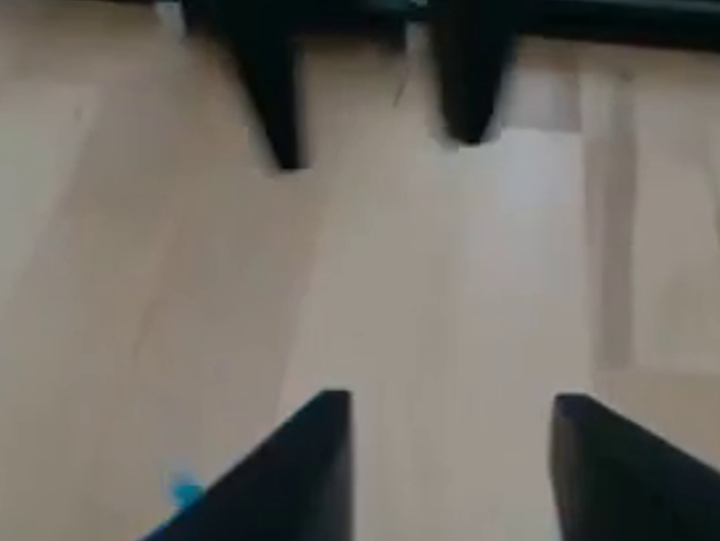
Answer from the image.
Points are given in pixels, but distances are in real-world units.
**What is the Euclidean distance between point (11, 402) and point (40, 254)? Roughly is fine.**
58 millimetres.

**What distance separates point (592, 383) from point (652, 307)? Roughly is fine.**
38 millimetres.

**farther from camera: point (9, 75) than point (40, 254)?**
Yes.

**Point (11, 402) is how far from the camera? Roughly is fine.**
254 millimetres.

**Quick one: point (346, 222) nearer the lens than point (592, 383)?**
No.

